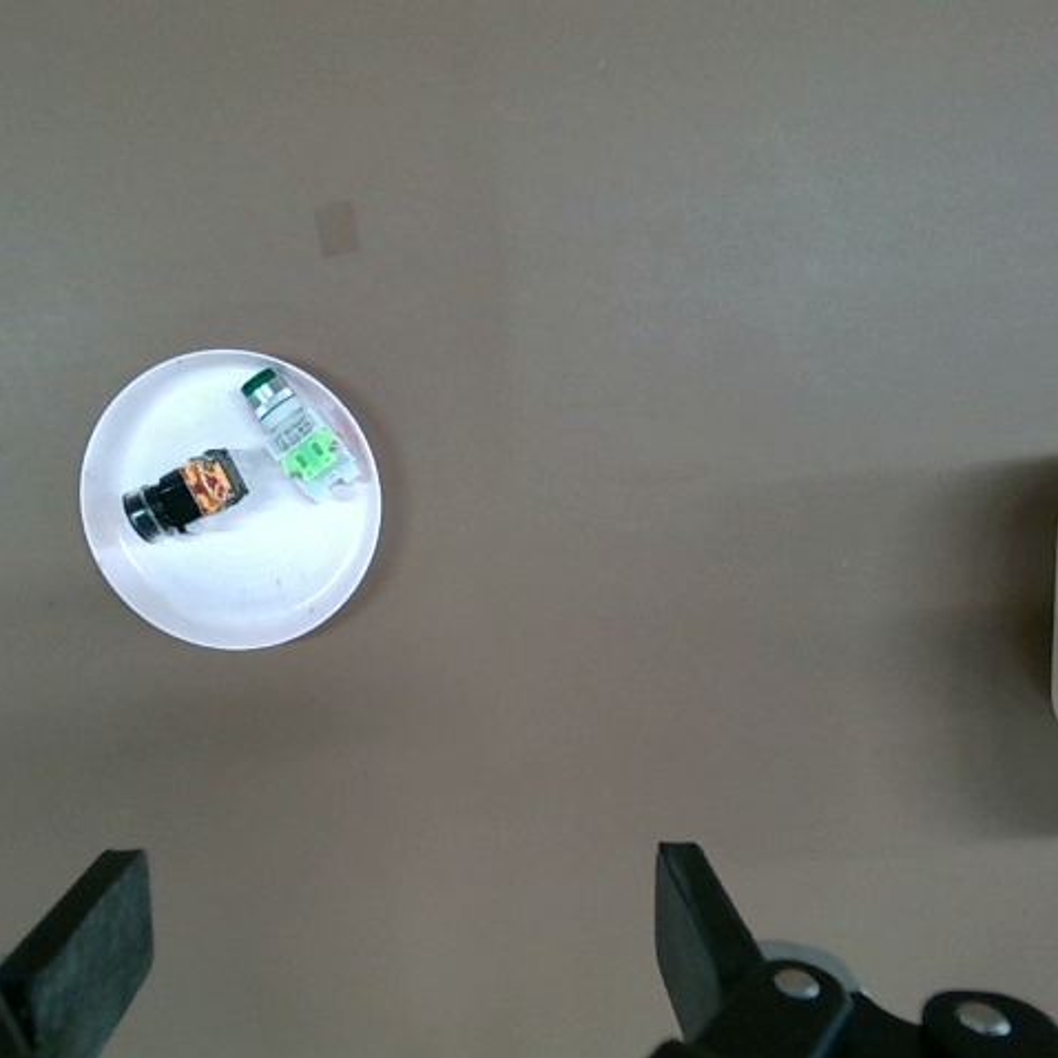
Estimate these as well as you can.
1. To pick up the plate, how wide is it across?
Looks like 7 inches.
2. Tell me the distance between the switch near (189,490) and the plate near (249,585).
Approximately 3 inches.
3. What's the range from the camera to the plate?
Estimated at 22 inches.
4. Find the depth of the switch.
The depth is 20 inches.
